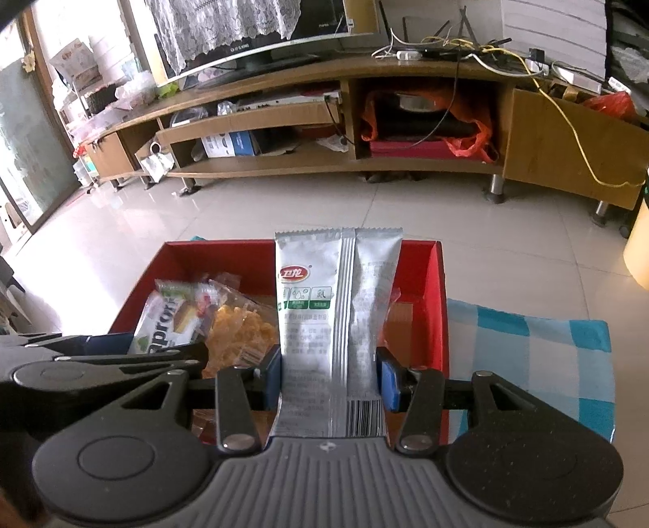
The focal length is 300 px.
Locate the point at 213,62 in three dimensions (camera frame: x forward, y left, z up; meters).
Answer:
(0.798, 0.399, 0.772)

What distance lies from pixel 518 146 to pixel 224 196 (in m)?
0.94

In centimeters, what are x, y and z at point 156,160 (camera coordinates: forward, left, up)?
(101.3, 69.3, 49.8)

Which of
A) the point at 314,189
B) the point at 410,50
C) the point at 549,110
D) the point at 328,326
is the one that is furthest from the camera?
the point at 314,189

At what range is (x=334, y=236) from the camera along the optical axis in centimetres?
14.4

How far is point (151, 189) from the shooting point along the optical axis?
124.2 centimetres

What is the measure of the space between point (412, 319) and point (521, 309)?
428mm

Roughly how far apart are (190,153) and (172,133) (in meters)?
0.16

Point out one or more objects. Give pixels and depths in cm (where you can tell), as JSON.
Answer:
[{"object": "wafer pack", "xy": [166, 321]}, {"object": "red box", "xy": [439, 308], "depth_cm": 19.1}, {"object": "tall silver snack pouch", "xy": [331, 308], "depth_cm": 13.0}]

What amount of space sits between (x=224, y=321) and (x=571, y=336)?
0.32 meters

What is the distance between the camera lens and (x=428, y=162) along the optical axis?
0.70 meters

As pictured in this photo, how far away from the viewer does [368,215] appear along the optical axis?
800 mm

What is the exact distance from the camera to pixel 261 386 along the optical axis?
3.74 inches

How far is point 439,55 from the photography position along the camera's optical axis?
547mm

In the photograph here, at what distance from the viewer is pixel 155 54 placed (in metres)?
0.79

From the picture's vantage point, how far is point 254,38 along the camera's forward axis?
27.74 inches

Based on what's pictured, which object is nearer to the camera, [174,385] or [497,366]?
[174,385]

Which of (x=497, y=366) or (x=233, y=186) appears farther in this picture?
(x=233, y=186)
